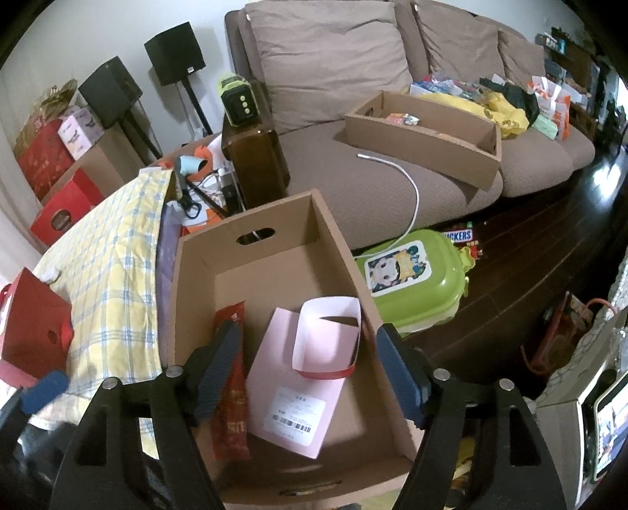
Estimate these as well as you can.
Between the surface at (356, 68) and the surface at (382, 296), the one that lies farther from the camera is the surface at (356, 68).
The estimated distance from the surface at (356, 68) to the surface at (133, 238) is 771 millimetres.
A straight line from the surface at (392, 235) to the surface at (164, 109) would be 1088 millimetres long.
The z-distance from the camera to the surface at (392, 235) is 509 millimetres.
From the viewpoint of this photo, the surface at (280, 75) is 578 millimetres away.
Measured from the camera, the surface at (164, 109) is 796 millimetres away.
Relative to the camera, the surface at (133, 238) sits at a depth of 254 millimetres.
As the crow flies, the surface at (382, 296) to the surface at (280, 75) is 690 millimetres.
